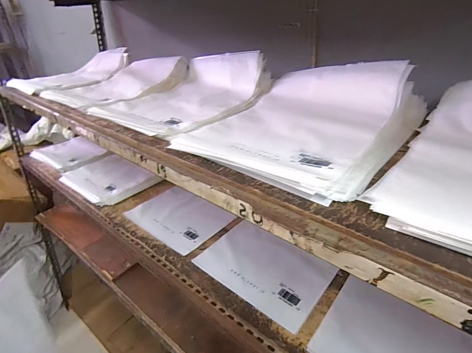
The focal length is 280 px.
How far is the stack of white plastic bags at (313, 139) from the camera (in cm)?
52.1
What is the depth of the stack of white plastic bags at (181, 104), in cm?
71.7
